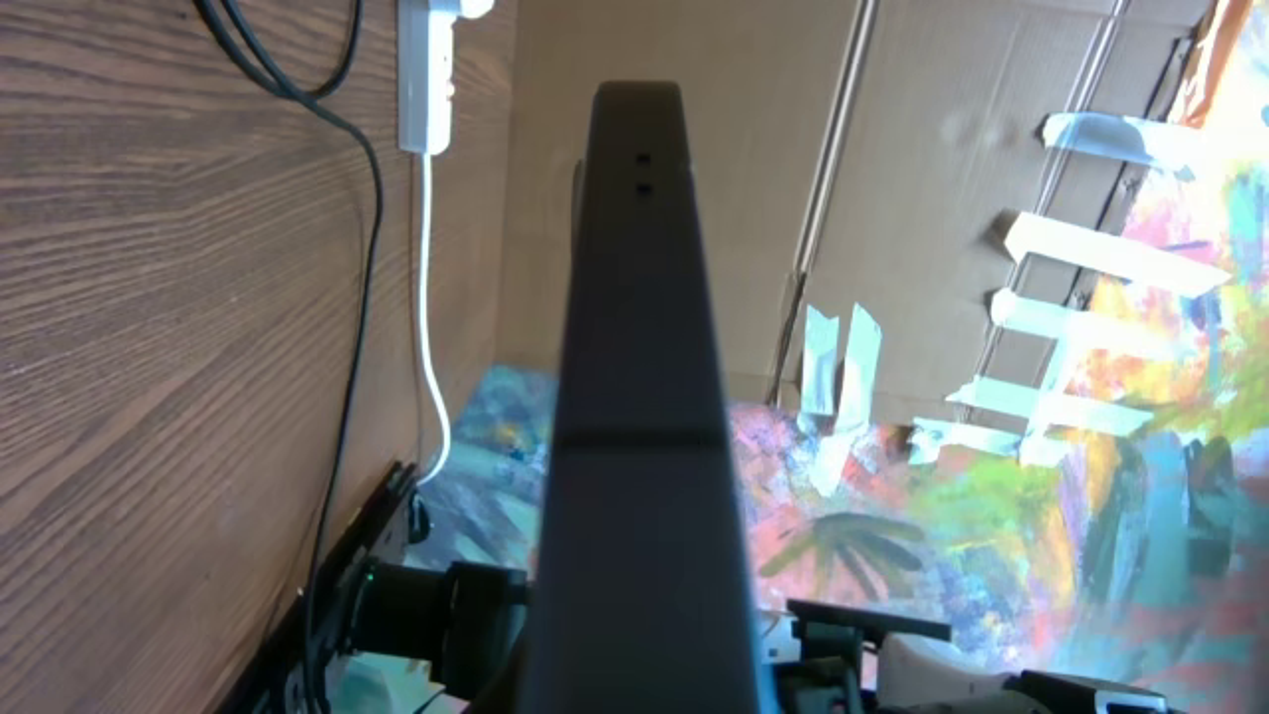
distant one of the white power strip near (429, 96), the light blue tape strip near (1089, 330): The light blue tape strip.
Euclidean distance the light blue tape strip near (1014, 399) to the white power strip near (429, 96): 93.2 cm.
